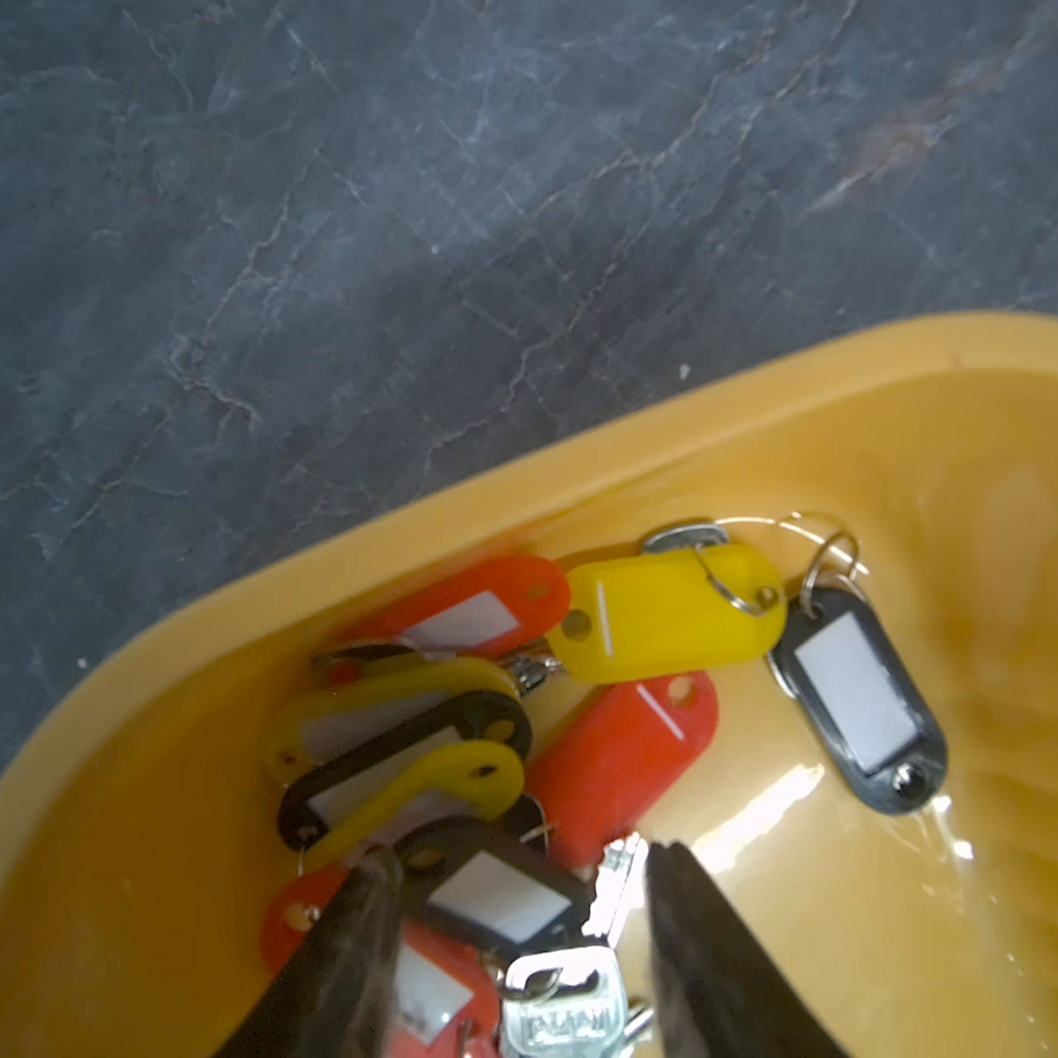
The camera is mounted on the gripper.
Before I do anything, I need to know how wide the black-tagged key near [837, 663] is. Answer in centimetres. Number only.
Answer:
2.1
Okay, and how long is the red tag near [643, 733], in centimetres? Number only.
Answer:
4.1
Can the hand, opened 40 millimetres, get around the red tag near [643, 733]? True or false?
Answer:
true
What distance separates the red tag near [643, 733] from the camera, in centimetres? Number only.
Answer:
11.6
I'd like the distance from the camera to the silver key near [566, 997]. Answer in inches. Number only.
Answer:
4.5
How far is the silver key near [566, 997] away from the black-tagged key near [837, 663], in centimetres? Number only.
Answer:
8.1
